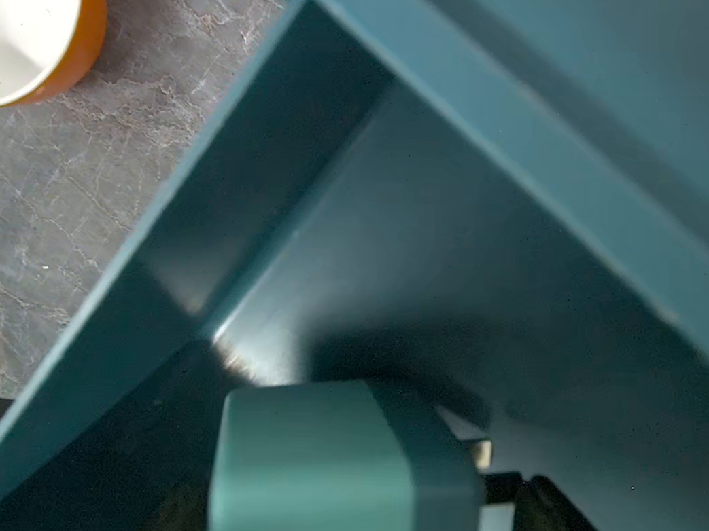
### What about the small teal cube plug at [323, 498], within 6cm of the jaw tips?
Yes

